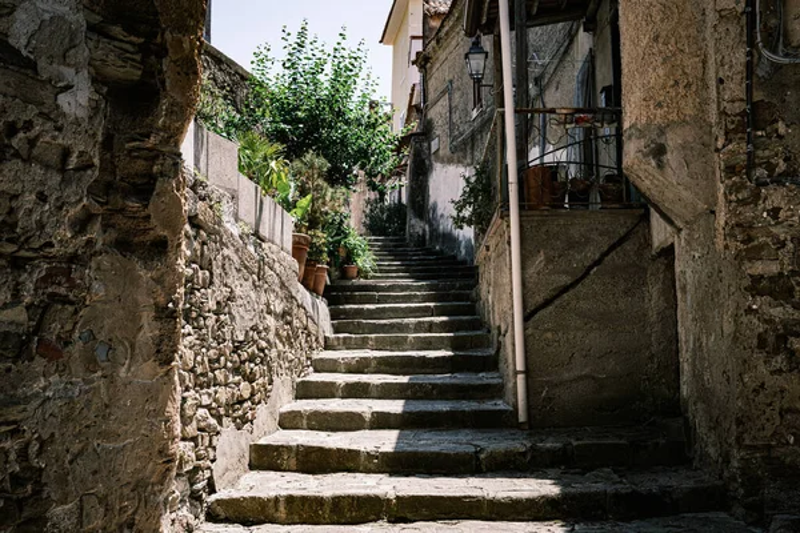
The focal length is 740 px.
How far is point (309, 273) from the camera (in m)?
8.070
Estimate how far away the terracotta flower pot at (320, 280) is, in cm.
829.7
